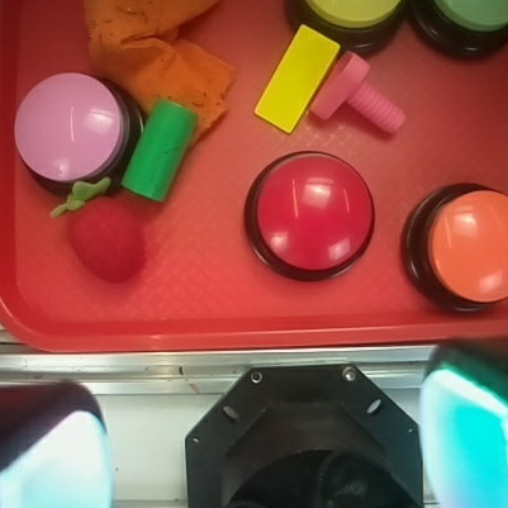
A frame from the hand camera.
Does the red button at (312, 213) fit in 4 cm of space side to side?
No

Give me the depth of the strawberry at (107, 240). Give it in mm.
It's roughly 244 mm from the lens.

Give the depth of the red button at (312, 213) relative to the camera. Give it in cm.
About 25.4 cm.

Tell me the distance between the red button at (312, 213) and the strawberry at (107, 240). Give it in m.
Close to 0.123 m.

